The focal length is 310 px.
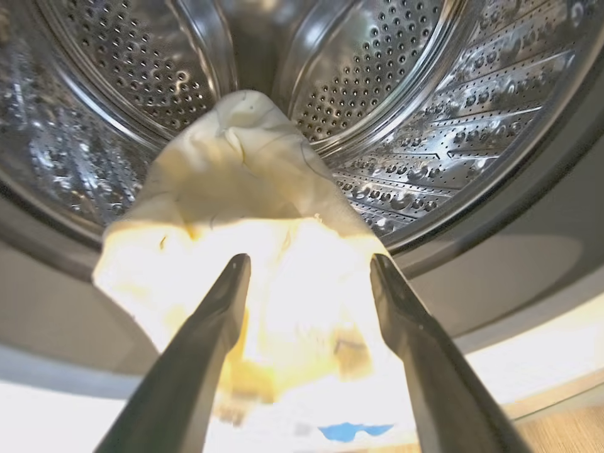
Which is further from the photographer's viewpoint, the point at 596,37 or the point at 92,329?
the point at 92,329

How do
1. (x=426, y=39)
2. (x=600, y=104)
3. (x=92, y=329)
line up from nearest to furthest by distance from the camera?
(x=600, y=104), (x=92, y=329), (x=426, y=39)

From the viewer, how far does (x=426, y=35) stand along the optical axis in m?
0.329

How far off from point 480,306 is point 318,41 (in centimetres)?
35.2

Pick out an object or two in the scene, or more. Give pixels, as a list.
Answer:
- drum [368, 72]

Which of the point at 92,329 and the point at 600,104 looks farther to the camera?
the point at 92,329

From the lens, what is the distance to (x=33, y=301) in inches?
5.88

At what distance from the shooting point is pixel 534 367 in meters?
0.198

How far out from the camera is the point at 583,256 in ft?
0.400

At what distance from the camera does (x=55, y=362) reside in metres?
0.140

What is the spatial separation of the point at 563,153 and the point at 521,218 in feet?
0.118

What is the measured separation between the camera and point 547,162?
0.143m

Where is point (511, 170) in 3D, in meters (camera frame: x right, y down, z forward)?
(0.116, -0.031, 0.162)

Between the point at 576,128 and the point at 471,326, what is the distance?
108mm

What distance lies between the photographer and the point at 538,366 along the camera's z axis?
0.197 m

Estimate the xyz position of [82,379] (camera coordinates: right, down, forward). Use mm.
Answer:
(-104, 73, 146)

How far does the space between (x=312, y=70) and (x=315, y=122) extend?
6.7 cm

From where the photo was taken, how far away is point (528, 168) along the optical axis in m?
0.153
